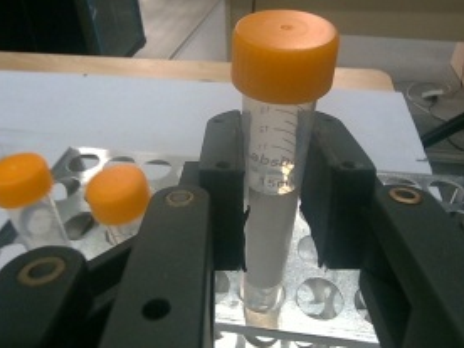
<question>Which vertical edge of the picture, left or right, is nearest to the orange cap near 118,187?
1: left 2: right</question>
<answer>1</answer>
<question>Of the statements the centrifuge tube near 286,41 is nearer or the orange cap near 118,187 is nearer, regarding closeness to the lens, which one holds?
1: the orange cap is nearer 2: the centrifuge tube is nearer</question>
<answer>2</answer>
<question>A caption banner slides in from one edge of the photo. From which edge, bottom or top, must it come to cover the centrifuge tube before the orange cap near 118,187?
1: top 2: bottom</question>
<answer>1</answer>
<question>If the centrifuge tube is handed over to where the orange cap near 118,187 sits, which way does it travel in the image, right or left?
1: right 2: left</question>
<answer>2</answer>
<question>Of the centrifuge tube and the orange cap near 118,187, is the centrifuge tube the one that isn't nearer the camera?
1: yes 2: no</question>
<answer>2</answer>
